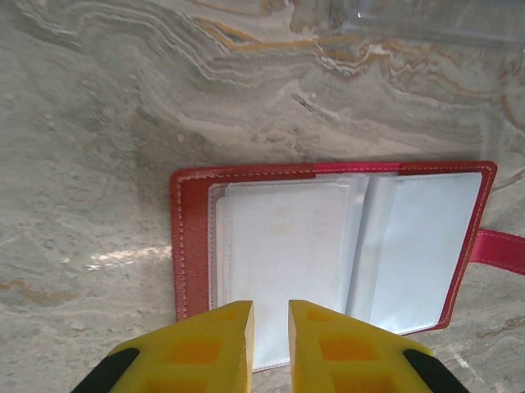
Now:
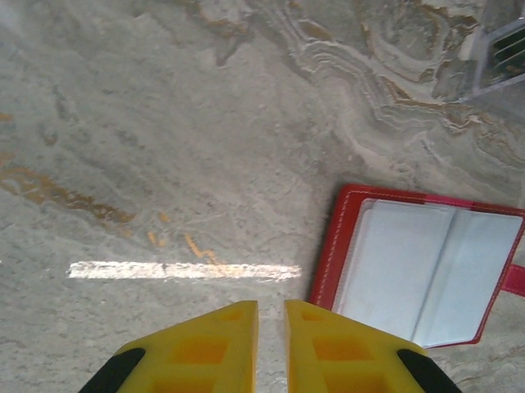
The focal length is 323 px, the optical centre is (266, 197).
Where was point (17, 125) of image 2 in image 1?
out of view
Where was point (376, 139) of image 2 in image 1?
[215, 107]
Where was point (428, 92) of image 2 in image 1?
[283, 25]
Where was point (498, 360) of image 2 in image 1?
[491, 335]
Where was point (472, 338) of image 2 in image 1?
[435, 324]
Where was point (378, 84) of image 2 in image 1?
[192, 30]
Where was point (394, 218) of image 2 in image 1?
[270, 204]
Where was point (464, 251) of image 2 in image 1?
[398, 227]
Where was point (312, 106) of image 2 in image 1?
[92, 82]
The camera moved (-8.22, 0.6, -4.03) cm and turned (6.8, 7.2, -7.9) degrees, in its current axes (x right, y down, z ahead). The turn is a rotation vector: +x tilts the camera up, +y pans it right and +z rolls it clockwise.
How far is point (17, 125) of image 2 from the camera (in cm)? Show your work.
Match in image 1: out of view, so can't triangulate
Estimated depth ≈ 10.1 cm
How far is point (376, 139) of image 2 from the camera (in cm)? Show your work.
Match in image 1: (215, 107)
Lens distortion: small
With the camera's turn undone = (215, 107) rotated by (-6.8, -7.2, 7.9) degrees = (185, 136)
Shift in x = 185 - 376 = -191 px
Pixels from centre = 185 - 266 = -81 px
Depth = (focal length * move right - pixels from centre * move ahead) / shift = (323 * (-8.22) - (-81) * (-4.03)) / (-191) = (-2655.06 - 326.43) / (-191) = -2981.49 / (-191) = 15.6 cm
